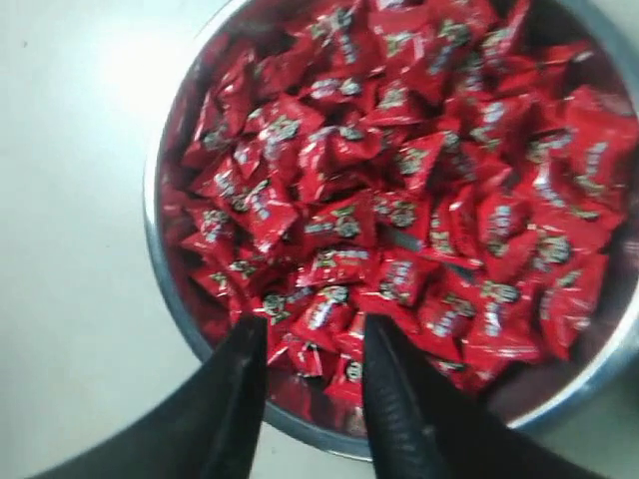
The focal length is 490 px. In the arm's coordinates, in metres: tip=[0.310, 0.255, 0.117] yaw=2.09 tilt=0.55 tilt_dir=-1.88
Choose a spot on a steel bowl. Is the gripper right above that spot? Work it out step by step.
Steel bowl: pixel (540, 394)
Where the gripper would land: (402, 300)
Offset right in the image ≈ 0.055 m
Offset up in the image ≈ -0.031 m
Image right, in the arm's axes = (cos(yaw), sin(yaw)) = (cos(2.09), sin(2.09)) = (-0.496, 0.868)
Image up, in the arm's axes = (-sin(yaw), cos(yaw)) = (-0.868, -0.496)
Move = offset right · image right + offset up · image up = 0.055 · (-0.496, 0.868) + (-0.031) · (-0.868, -0.496) = (0.000, 0.063) m
New position = tip + move = (0.310, 0.255) + (0.000, 0.063) = (0.310, 0.318) m
Distance to move = √(0.000² + 0.063²) = 0.063 m
Lined up (within 0.02 m)? 0.063 ≥ 0.02, so no
